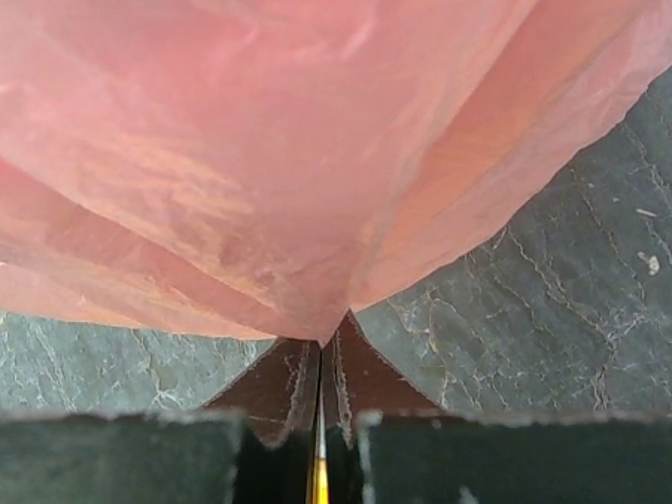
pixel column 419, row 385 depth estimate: 0.264 m.
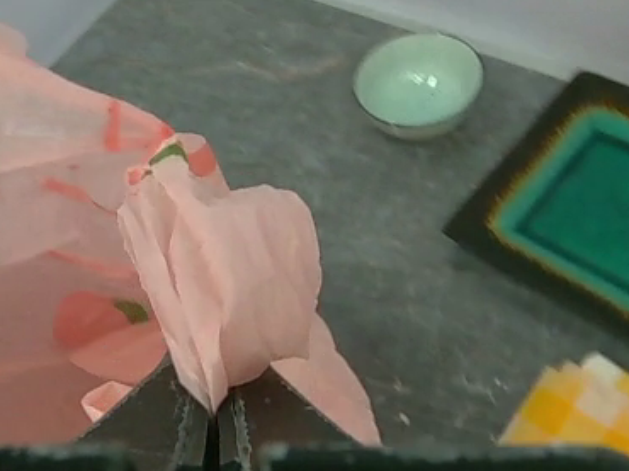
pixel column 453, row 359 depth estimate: 0.534 m.
